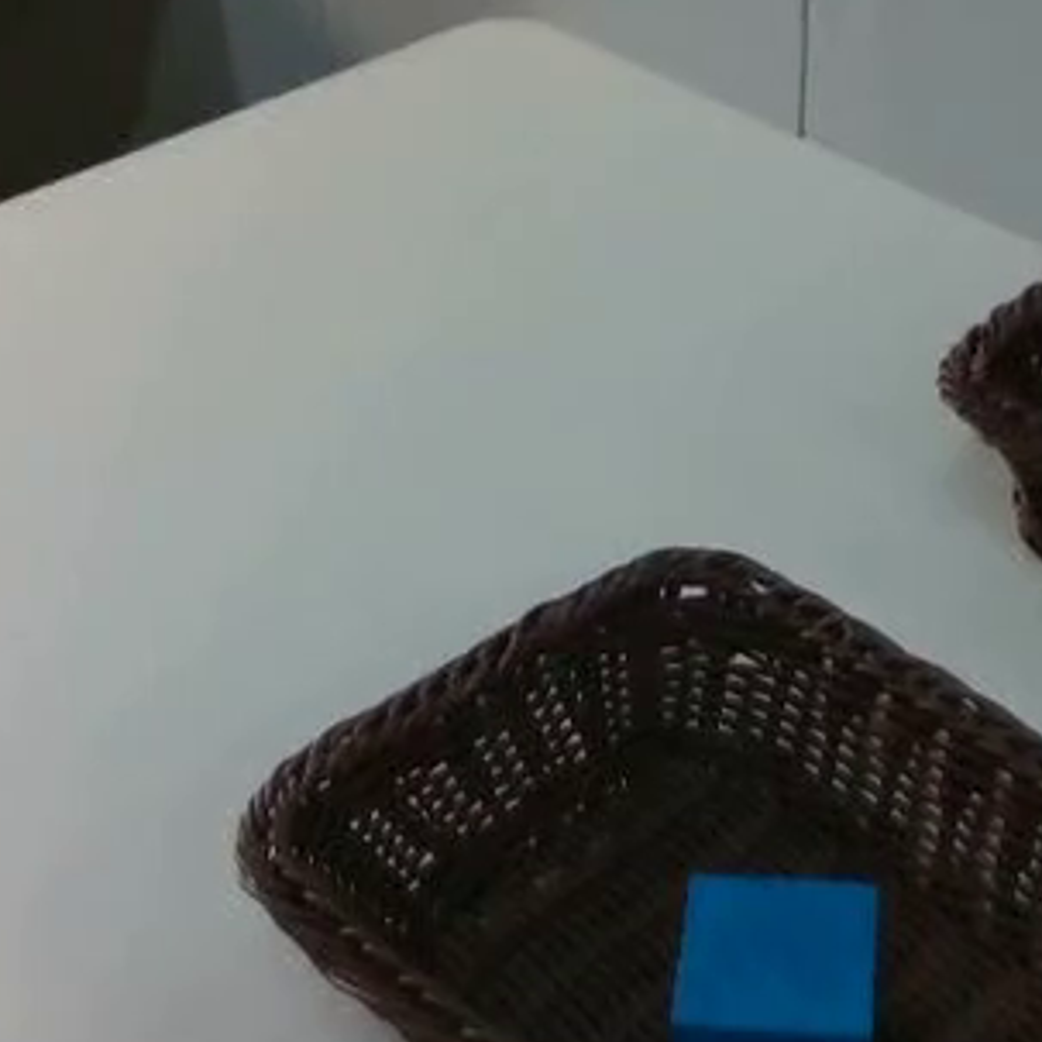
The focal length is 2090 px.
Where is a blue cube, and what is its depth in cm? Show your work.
Location: (772, 1029)
Endpoints: (672, 1011), (871, 1020)
Size in the image = sqrt((871 - 672)^2 + (1020 - 1011)^2) = 199 px
Physical size: about 4.9 cm
Depth = focal length * physical size / size in the image = 2090 * 4.9 / 199 = 51.5 cm
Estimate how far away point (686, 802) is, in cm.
63.9
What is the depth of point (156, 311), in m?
0.888
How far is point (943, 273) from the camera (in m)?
0.899
